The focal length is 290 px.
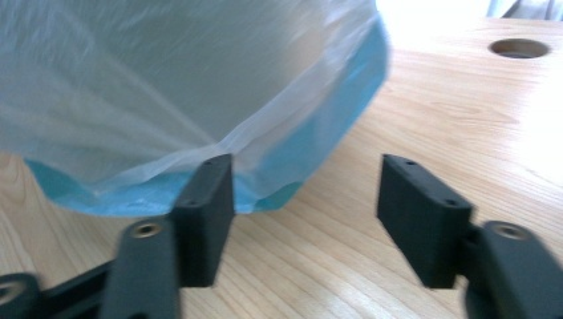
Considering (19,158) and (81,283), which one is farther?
(19,158)

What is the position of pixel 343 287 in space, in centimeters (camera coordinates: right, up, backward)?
(3.2, -6.5, -14.6)

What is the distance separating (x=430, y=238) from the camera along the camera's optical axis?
75mm

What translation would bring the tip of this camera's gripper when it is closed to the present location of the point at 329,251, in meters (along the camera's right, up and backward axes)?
(0.019, -0.045, -0.049)

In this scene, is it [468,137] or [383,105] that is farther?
[383,105]

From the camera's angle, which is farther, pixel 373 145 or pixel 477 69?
pixel 477 69

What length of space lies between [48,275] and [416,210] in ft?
0.709

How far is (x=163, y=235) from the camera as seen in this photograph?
65 millimetres

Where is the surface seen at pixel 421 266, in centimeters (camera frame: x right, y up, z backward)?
(3.9, -3.0, -7.9)

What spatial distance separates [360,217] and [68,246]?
0.639ft

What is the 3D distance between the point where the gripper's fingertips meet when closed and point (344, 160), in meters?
0.109

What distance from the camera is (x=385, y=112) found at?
25.0 cm

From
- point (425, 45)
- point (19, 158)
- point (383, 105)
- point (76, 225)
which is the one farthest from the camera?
point (425, 45)

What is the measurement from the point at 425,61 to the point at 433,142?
5.31 inches

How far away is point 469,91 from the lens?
253 mm

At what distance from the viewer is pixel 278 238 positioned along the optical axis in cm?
17.3

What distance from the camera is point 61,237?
20.2 cm

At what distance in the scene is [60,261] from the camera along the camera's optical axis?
0.612 ft

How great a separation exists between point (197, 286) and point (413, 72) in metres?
0.295

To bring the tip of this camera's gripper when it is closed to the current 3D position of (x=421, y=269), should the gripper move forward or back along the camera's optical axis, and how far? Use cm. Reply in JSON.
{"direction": "back", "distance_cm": 3.3}

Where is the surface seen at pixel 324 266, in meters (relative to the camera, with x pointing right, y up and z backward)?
(0.024, -0.058, -0.156)

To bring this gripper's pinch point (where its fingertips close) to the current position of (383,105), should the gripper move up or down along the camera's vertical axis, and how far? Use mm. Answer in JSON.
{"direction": "up", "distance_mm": 54}

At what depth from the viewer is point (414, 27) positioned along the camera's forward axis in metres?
0.377

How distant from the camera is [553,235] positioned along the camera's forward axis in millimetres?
148

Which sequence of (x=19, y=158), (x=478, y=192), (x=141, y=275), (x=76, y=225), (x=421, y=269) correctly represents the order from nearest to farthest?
(x=141, y=275)
(x=421, y=269)
(x=478, y=192)
(x=76, y=225)
(x=19, y=158)

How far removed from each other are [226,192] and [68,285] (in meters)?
0.044

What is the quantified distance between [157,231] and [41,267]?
7.13 inches
